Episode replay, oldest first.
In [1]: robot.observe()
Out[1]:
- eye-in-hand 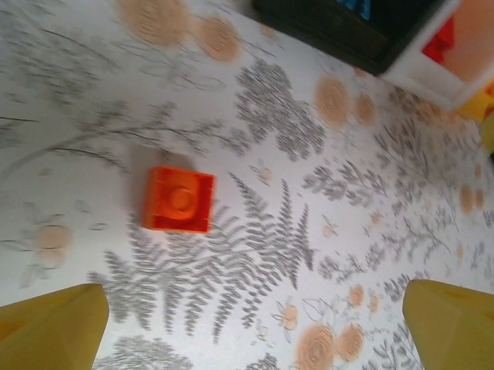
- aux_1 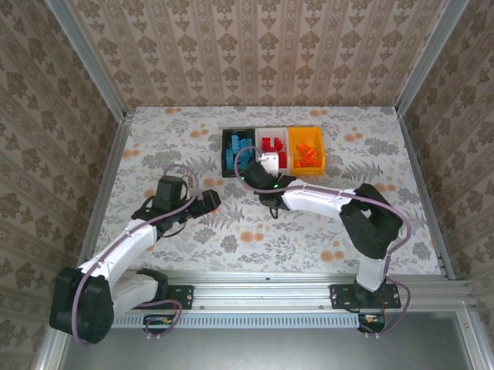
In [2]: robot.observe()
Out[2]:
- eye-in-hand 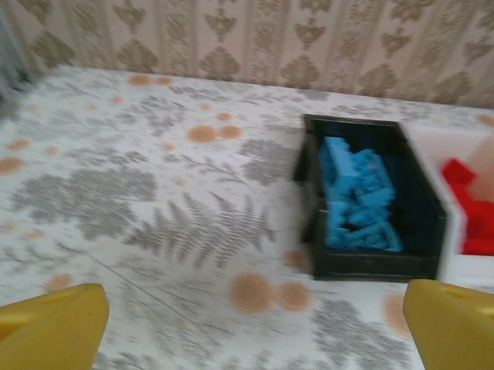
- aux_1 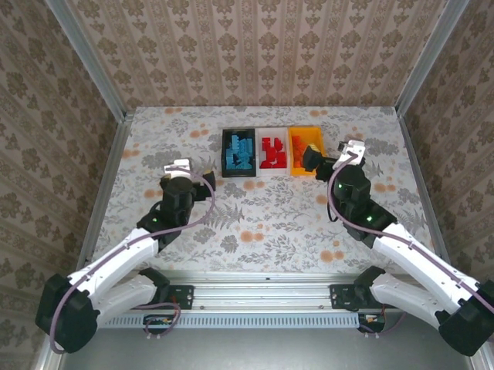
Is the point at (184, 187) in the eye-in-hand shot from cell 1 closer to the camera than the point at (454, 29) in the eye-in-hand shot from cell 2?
Yes

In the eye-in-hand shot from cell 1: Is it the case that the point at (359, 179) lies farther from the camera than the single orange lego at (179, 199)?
Yes

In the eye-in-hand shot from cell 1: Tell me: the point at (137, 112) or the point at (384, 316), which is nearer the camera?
The point at (137, 112)

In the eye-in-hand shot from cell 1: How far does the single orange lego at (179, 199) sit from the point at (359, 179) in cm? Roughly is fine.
17 cm

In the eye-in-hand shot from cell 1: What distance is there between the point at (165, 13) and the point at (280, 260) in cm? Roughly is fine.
17 cm

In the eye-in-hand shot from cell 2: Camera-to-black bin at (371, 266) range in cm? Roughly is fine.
27 cm

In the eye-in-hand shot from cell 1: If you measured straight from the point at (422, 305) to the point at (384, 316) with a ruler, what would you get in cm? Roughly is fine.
22 cm

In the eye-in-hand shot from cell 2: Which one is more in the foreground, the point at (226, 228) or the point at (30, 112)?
The point at (226, 228)

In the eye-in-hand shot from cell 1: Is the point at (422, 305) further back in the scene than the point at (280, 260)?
No

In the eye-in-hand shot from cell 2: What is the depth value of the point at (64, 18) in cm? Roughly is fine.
47 cm

